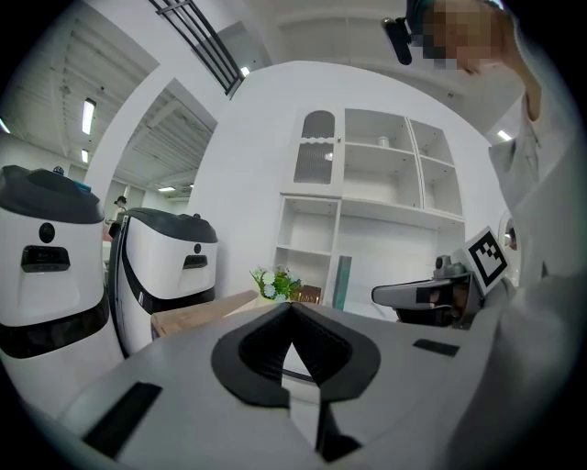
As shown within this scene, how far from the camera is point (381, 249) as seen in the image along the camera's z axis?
734 mm

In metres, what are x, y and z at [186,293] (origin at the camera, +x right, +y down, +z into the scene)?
(-0.534, 0.297, 0.574)

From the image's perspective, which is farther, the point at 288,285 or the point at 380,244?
the point at 380,244

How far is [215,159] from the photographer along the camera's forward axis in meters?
1.211

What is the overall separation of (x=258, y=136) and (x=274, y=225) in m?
0.867

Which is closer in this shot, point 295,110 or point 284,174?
point 284,174

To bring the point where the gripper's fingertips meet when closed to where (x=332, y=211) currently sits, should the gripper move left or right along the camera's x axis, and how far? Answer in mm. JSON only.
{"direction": "right", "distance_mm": 213}

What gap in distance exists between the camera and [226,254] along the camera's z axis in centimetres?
99.8

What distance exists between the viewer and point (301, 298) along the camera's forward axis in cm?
57.6

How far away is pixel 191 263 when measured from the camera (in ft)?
2.010

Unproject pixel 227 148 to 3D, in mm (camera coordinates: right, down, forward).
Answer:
(-638, -867, 1178)

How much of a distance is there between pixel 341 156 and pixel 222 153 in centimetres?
118.8

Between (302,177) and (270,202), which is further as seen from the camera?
(270,202)

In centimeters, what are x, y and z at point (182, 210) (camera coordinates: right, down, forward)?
(-404.4, -89.8, 428.6)

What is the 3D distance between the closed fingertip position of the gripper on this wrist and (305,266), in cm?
73.4

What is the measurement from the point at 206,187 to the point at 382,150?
142.7cm

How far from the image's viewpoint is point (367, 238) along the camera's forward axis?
0.766 m

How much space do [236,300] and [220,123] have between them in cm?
194.5

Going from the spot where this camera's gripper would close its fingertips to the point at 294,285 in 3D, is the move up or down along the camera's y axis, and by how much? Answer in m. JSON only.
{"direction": "down", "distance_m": 0.117}

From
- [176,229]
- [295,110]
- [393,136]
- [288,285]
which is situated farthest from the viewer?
[295,110]

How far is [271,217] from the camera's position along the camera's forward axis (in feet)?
3.045

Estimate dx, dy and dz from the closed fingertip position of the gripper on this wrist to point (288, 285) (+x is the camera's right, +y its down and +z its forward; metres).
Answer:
(-0.019, 0.102, 0.305)

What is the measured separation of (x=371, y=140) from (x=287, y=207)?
803 millimetres

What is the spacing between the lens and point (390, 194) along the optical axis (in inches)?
29.48

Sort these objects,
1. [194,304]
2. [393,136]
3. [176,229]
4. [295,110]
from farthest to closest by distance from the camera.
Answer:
[295,110], [393,136], [194,304], [176,229]

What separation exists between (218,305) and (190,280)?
211 millimetres

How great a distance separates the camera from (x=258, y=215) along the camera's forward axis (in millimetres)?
960
